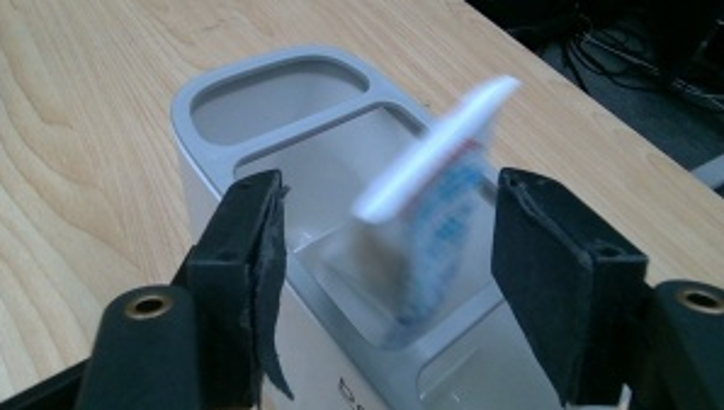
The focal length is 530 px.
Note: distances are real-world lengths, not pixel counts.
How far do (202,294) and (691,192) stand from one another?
1.233 ft

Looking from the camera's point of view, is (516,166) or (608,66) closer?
(516,166)

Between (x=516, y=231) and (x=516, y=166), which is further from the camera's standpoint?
(x=516, y=166)

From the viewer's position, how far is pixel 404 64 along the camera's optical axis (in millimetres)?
396

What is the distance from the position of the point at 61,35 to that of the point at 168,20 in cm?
7.3

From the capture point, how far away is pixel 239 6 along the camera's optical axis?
16.01 inches

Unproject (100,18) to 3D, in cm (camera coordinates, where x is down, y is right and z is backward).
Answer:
(-13.6, -18.9, -36.8)

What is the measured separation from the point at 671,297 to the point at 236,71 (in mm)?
151

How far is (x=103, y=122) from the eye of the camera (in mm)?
306

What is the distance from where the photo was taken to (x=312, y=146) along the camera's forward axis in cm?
17.9

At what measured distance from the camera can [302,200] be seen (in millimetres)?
192

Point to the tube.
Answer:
[431,214]

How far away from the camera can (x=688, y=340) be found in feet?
0.199

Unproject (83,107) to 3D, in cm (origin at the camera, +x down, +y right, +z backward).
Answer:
(-5.9, -16.9, -31.1)

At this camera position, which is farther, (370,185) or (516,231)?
(370,185)

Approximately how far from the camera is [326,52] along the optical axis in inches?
7.76

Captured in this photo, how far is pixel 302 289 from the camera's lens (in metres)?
0.133
